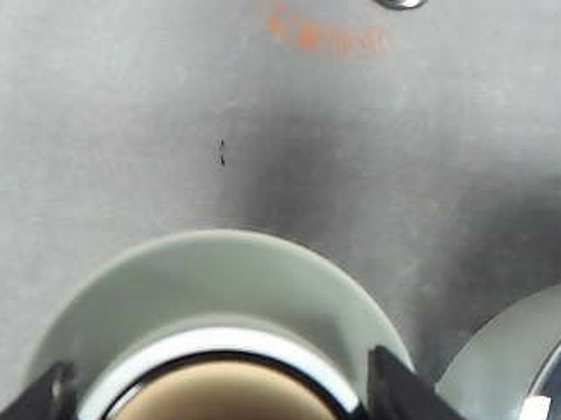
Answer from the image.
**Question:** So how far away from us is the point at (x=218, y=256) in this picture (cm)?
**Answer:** 11.3 cm

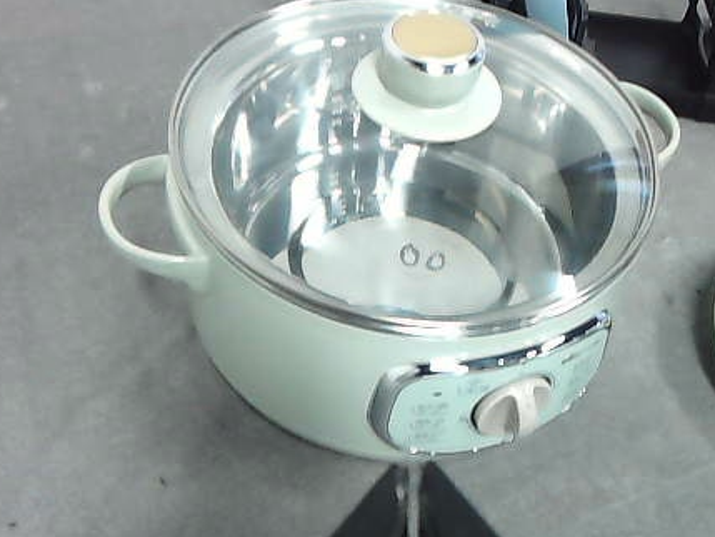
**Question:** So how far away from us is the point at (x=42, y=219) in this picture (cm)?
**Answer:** 52.8 cm

